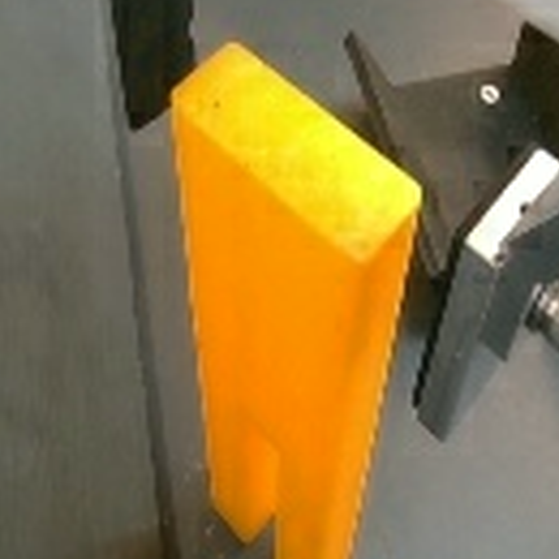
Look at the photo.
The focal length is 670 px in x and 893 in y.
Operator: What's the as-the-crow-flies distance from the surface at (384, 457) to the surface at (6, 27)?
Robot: Measured point to point, the surface at (384, 457) and the surface at (6, 27) are 22.8 centimetres apart.
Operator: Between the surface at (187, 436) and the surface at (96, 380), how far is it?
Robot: The distance of the surface at (96, 380) from the surface at (187, 436) is about 4.2 centimetres.
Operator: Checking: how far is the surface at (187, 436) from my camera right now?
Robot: From the viewpoint of this photo, the surface at (187, 436) is 27.4 centimetres away.
